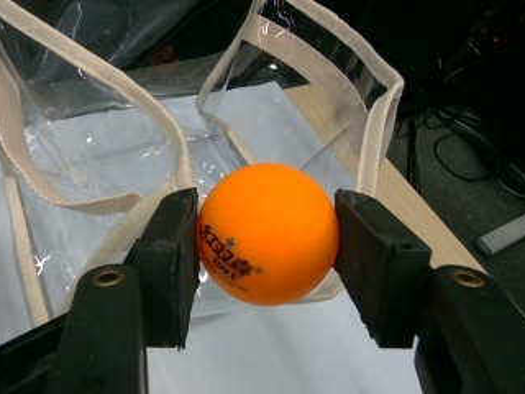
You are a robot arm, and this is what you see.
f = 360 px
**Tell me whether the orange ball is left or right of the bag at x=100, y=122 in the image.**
right

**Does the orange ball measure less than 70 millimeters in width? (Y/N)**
Y

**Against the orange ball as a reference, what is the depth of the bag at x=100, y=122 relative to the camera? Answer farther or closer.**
farther

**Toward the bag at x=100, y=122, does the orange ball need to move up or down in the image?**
up

